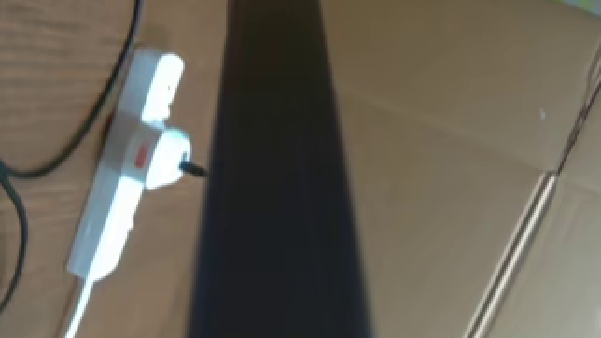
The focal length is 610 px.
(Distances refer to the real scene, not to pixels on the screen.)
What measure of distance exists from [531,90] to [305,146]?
81.6 cm

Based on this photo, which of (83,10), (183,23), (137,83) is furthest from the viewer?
(183,23)

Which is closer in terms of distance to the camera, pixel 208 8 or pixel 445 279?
pixel 208 8

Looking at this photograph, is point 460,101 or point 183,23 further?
point 460,101

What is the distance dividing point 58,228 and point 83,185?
0.039 meters

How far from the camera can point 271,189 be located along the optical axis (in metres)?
0.069

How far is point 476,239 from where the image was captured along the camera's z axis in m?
0.849

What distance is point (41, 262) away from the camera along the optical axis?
0.471m

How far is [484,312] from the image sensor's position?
0.854 meters

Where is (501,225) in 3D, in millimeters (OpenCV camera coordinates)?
(276, 78, 842)

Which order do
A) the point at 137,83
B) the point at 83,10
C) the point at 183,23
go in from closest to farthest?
the point at 83,10
the point at 137,83
the point at 183,23

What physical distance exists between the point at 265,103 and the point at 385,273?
817 millimetres

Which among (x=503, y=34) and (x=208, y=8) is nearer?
(x=208, y=8)

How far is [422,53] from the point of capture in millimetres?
848

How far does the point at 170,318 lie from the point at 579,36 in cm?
71.0

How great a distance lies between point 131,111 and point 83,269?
14.6 cm

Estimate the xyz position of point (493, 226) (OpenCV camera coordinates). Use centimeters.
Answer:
(26.7, 8.1, 84.4)

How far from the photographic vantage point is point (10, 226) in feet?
1.340

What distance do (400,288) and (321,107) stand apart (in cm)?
82.1

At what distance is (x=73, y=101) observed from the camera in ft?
1.406

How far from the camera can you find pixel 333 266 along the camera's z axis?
2.37 inches

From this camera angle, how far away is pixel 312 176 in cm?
7.1

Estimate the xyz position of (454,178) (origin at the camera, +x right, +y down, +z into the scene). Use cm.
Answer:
(21.3, 1.4, 84.9)
